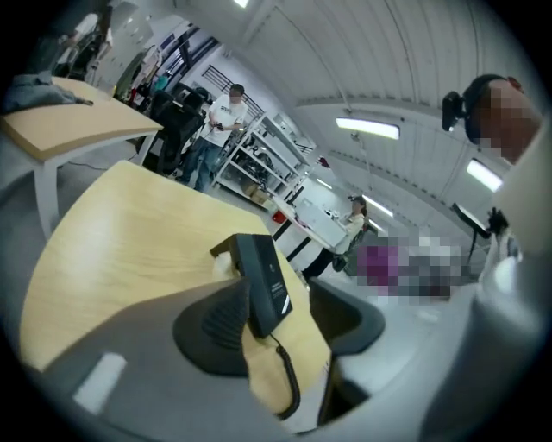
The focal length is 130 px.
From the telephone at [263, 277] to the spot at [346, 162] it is 14 ft.
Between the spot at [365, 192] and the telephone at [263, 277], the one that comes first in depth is the telephone at [263, 277].
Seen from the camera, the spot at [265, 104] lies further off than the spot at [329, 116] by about 14 ft.
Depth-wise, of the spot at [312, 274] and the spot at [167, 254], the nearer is the spot at [167, 254].
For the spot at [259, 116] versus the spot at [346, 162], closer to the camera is the spot at [259, 116].
